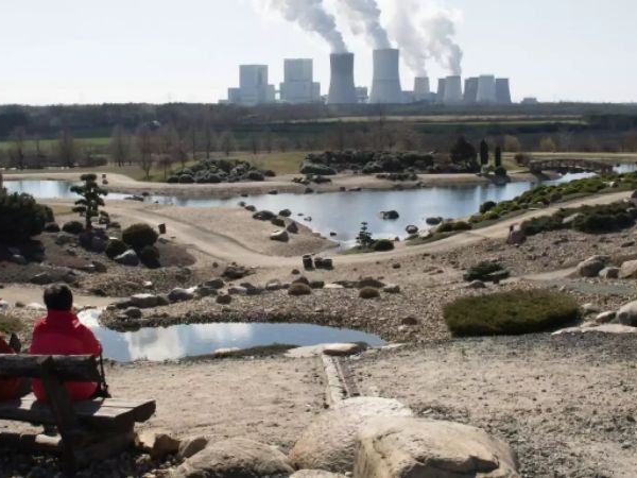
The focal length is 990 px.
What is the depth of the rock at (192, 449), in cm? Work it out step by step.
Edge pixels: (176, 454), (209, 439)
Real size ≈ 32.9 cm
Apparent size = sqrt((209 - 176)^2 + (454 - 439)^2) = 36 px
Depth = focal length * real size / apparent size = 990 * 32.9 / 36 = 904.8 cm
